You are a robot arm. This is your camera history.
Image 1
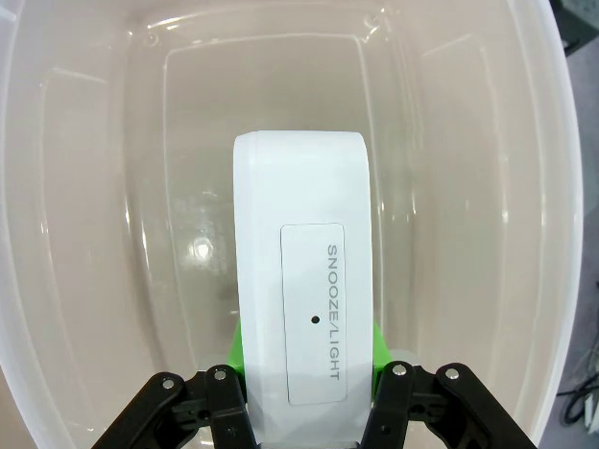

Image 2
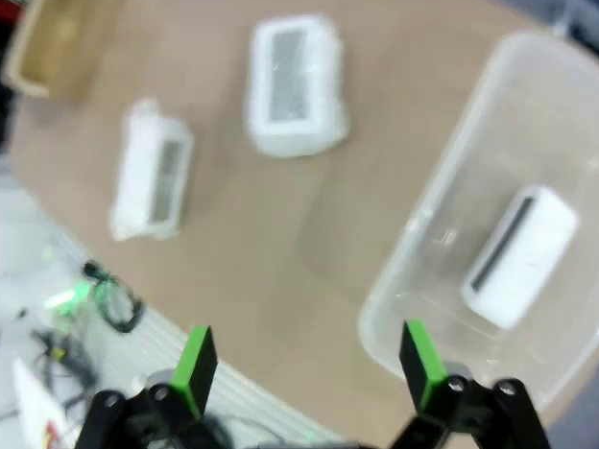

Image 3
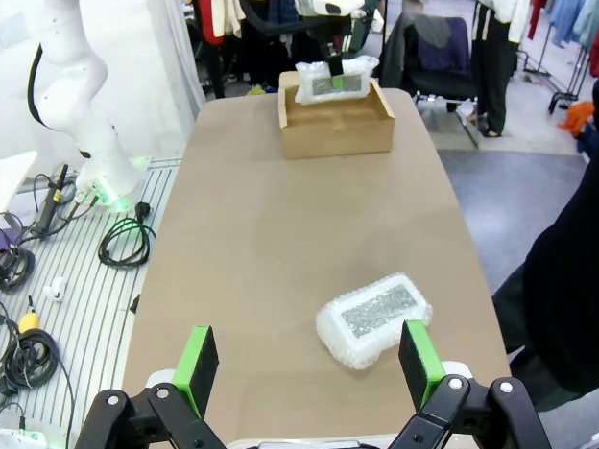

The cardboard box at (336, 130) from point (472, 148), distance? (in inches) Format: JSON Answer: {"estimate_in": 72.3}
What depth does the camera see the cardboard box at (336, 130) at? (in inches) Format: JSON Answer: {"estimate_in": 28.0}
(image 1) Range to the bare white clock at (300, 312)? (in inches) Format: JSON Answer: {"estimate_in": 4.2}
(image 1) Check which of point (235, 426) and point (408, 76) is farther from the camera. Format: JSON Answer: {"estimate": "point (408, 76)"}
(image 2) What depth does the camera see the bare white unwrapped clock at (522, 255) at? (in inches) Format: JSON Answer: {"estimate_in": 10.6}
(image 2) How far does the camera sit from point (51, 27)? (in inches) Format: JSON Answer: {"estimate_in": 19.9}
